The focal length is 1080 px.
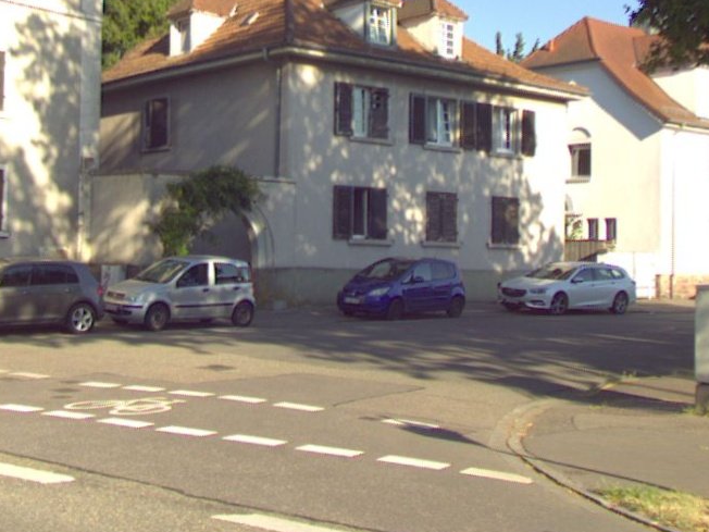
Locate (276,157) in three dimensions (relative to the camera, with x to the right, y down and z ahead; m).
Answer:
(-2.19, -2.93, 29.99)

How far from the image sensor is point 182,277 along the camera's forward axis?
22789mm

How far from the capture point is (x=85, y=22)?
27401 millimetres

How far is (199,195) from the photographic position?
27079 millimetres

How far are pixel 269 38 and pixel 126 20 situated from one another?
1765cm

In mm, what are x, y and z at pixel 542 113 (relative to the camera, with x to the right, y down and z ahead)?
(6243, -5027, 37775)

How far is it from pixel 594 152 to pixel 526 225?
8.90 meters

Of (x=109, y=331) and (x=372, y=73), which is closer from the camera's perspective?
(x=109, y=331)

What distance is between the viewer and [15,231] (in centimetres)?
2570

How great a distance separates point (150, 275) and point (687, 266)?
2708cm

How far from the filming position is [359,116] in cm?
3201

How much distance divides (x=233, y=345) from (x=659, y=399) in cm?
707

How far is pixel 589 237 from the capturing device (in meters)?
41.4

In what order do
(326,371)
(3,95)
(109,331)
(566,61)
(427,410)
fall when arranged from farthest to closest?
(566,61), (3,95), (109,331), (326,371), (427,410)

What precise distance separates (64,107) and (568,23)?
87.6 feet

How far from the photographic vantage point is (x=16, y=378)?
12371 millimetres

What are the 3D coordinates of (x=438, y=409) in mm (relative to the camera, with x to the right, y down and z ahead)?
(830, 1415, 11354)

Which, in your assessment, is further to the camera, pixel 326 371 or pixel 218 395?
pixel 326 371

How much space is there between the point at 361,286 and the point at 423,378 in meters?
13.7

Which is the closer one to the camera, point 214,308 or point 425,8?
point 214,308

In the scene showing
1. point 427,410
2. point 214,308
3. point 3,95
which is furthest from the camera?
point 3,95

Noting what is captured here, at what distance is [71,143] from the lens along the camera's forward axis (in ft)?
88.9

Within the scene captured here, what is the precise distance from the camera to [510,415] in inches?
450
